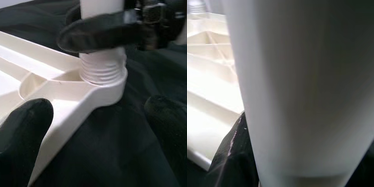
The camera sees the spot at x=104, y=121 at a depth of 18.7 cm.
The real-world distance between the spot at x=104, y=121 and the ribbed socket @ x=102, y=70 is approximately 6.1 cm.
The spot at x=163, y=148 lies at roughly 8.1 cm from the camera.
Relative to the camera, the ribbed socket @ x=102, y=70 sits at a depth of 16.3 cm.
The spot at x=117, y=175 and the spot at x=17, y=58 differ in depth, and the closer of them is the spot at x=117, y=175.
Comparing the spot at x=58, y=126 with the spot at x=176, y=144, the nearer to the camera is the spot at x=176, y=144.
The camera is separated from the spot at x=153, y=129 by 9.0 cm.
